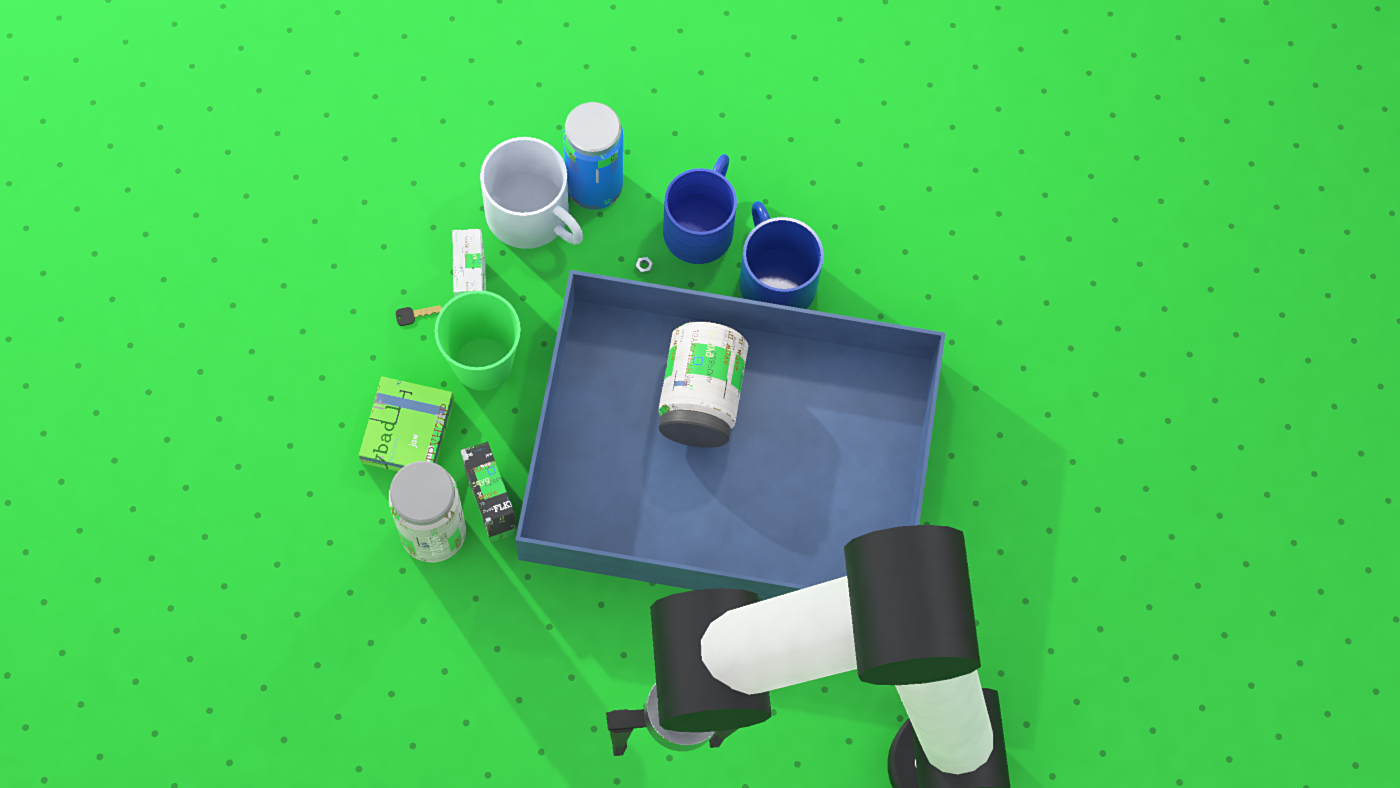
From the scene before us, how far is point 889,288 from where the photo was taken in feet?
7.959

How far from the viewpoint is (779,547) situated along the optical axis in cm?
231.9

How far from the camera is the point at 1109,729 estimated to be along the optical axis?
2.269 metres

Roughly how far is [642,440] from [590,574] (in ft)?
0.510

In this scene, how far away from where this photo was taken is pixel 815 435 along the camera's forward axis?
2362mm

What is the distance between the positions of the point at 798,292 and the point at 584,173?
0.852 ft

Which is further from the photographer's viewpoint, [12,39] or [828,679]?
[12,39]

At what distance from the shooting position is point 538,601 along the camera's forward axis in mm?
2294

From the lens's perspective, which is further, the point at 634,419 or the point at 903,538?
the point at 634,419

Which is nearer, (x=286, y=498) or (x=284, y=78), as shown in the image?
(x=286, y=498)

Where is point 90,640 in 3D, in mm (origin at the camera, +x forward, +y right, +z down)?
(2264, -621, 251)

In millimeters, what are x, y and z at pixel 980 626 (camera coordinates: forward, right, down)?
(2301, 290, 241)

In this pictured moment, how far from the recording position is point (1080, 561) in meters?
2.329

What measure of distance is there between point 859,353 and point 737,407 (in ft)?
0.534

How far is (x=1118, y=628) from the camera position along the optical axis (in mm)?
2306

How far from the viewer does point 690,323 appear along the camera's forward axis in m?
2.326

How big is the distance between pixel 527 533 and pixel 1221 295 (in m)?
0.803
